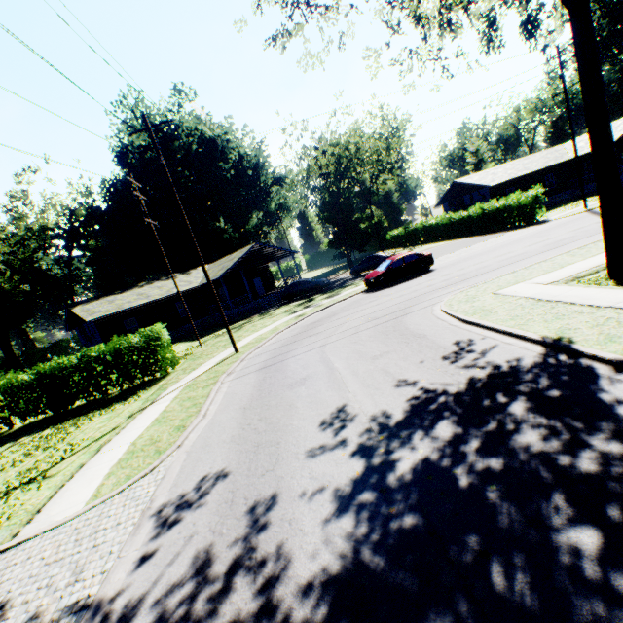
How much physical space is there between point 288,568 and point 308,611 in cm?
60

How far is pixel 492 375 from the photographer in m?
6.56

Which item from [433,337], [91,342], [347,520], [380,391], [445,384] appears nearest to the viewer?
[347,520]

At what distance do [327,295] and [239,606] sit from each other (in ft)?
77.0

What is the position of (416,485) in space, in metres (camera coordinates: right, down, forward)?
(1.50, 2.49, 4.46)

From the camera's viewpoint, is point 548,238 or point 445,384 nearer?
point 445,384

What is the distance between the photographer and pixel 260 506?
506 cm

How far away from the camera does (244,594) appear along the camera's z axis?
3742mm

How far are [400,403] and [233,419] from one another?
15.3ft

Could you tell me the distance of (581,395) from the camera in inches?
202

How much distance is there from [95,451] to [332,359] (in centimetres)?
786

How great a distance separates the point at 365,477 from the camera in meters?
4.93

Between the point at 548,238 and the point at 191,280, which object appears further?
the point at 191,280

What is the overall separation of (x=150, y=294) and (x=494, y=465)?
3211cm

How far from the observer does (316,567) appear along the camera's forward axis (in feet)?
12.4

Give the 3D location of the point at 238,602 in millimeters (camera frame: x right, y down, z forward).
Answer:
(-868, 3431, 3678)

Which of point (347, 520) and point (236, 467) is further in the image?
point (236, 467)

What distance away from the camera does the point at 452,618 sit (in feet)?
9.46

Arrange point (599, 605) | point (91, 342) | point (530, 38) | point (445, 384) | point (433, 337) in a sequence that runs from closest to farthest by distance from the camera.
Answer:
point (599, 605)
point (445, 384)
point (433, 337)
point (530, 38)
point (91, 342)

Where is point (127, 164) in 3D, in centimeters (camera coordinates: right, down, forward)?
(-2654, -2122, 4481)

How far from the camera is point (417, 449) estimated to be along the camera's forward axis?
5.16m

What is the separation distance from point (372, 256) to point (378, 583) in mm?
29144

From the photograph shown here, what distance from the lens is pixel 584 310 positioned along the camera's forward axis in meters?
7.80
